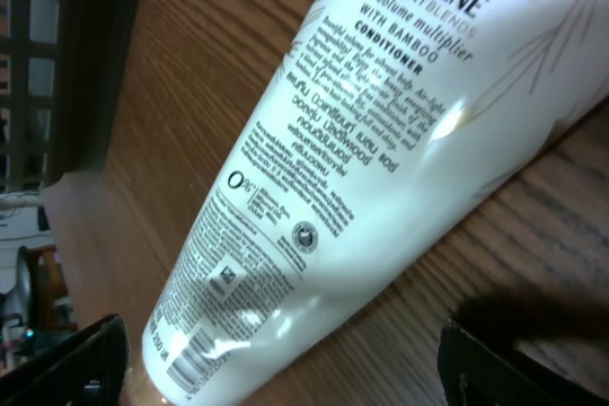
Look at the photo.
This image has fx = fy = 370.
To center the gripper on the white tube located at <424, 90>, go left or right? Answer: right
